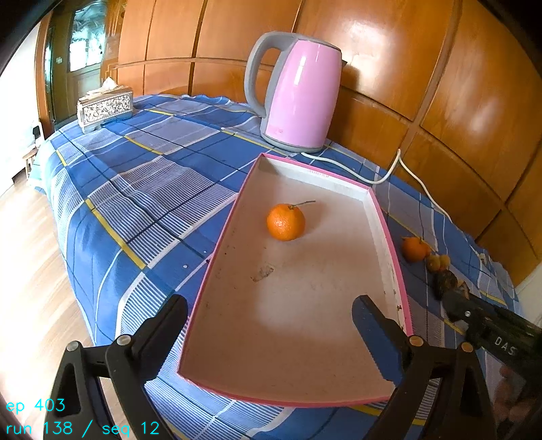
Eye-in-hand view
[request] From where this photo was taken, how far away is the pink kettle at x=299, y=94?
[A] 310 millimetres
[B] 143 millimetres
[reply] A
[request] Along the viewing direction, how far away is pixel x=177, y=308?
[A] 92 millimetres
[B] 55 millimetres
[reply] A
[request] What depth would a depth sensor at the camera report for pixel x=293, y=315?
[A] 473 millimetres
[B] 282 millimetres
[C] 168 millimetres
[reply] C
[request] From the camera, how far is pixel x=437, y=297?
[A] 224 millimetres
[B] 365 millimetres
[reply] A
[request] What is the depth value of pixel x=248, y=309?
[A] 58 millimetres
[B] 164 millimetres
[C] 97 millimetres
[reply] B
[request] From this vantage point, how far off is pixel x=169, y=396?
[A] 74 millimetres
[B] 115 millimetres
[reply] B
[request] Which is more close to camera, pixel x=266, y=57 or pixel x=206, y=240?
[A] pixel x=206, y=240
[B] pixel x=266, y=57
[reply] A
